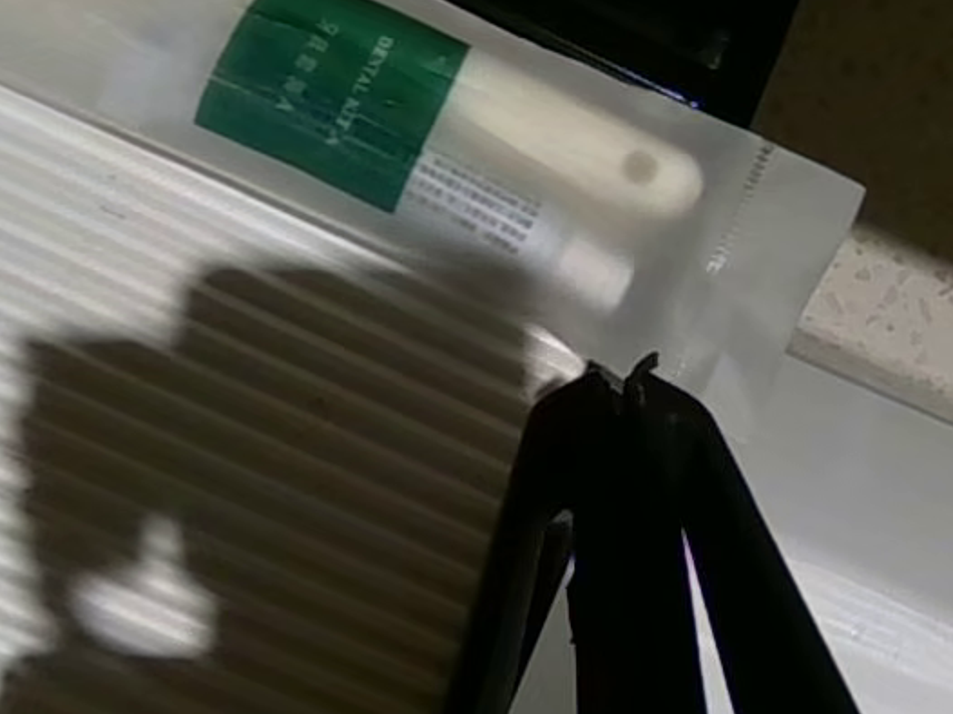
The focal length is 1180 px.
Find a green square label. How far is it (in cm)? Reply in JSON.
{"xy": [337, 71], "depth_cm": 16.4}
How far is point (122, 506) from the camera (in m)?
0.161
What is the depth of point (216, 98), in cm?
16.1
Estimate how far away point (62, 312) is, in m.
0.164
